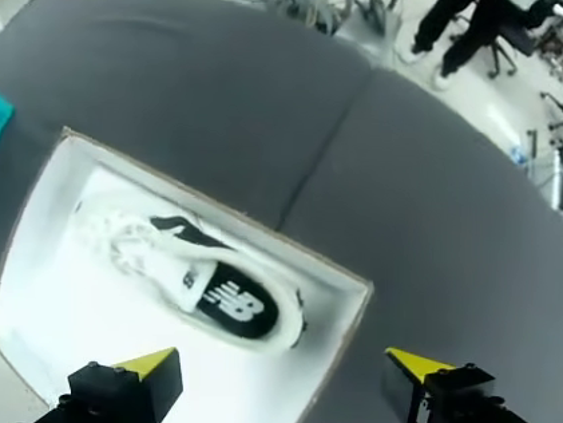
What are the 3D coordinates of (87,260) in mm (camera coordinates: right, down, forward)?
(-261, 57, 312)

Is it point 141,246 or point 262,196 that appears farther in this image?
point 262,196

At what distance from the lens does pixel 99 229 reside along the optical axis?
9.36 inches

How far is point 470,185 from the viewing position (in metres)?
0.39

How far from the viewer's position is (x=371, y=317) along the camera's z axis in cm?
32.5

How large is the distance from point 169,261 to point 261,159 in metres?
0.18

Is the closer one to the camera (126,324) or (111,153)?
(111,153)

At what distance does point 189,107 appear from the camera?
375mm

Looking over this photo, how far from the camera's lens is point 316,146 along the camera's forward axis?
37.4 cm

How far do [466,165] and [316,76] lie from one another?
0.28 m

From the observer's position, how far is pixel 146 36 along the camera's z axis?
410mm

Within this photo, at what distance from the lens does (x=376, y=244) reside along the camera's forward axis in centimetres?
34.9

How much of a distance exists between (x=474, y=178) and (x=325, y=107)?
270mm

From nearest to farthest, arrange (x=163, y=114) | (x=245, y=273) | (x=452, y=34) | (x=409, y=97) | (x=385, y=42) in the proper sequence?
(x=245, y=273)
(x=163, y=114)
(x=409, y=97)
(x=385, y=42)
(x=452, y=34)

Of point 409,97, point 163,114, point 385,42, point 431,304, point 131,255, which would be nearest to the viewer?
point 131,255

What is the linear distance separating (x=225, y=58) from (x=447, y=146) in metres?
0.38

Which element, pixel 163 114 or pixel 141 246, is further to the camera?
pixel 163 114

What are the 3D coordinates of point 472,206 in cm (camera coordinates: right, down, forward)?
(30.5, -1.7, 37.9)

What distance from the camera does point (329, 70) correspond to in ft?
1.35

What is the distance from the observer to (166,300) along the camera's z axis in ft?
0.76

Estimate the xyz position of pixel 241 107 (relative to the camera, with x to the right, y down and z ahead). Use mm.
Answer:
(-56, -148, 380)

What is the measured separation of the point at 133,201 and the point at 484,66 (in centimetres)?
240.6

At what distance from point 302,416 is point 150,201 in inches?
11.00
